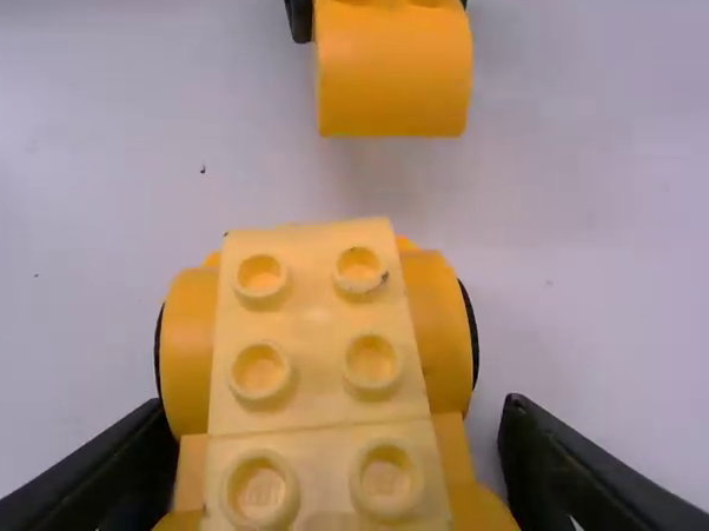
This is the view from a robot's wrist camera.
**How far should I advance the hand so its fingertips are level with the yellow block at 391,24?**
Something like 1.3 inches.

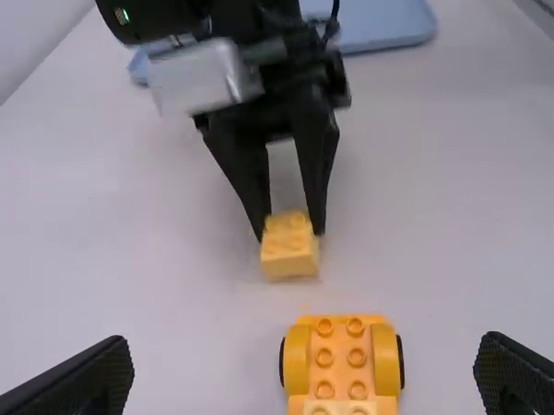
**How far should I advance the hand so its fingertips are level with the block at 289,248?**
Something like 4.6 inches.

